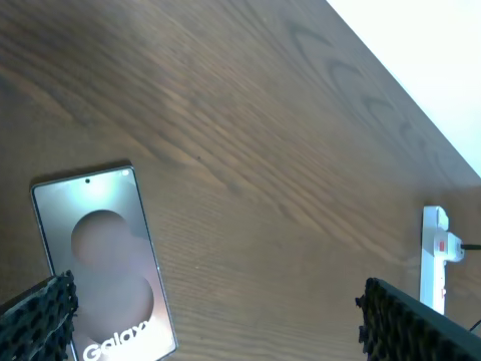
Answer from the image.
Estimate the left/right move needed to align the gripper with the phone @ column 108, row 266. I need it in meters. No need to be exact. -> left: 0.09 m
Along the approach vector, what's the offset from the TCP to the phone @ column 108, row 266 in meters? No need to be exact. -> 0.12 m
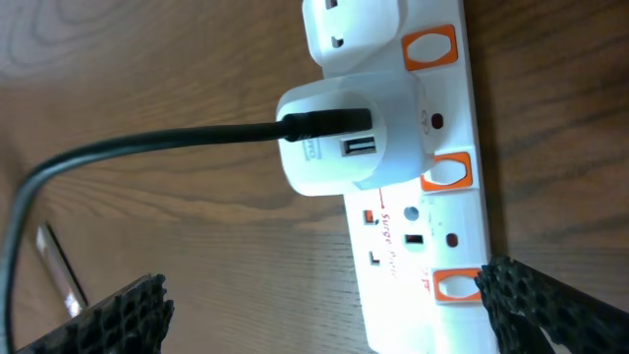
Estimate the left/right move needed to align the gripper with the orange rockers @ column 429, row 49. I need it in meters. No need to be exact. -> right: 0.05 m
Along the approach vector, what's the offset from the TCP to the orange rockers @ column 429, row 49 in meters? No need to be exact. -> 0.07 m
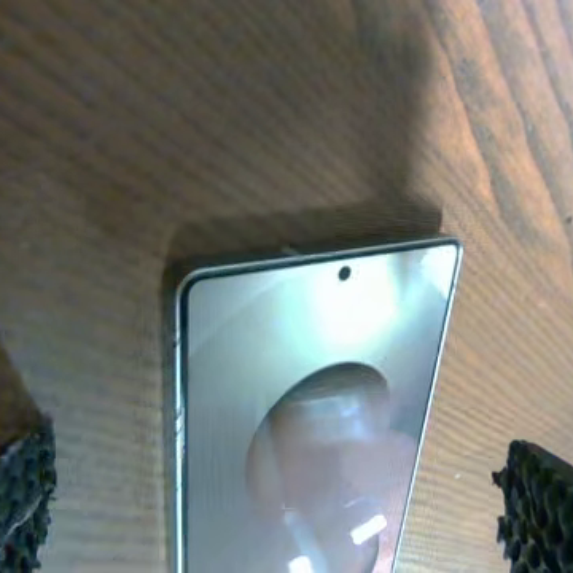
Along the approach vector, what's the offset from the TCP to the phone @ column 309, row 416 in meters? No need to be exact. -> 0.03 m
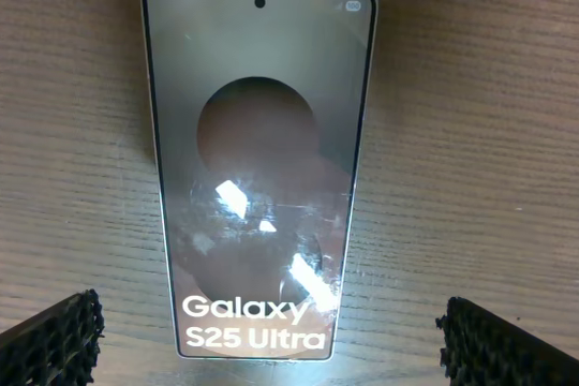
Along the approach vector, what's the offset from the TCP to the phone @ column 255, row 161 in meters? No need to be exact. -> 0.05 m
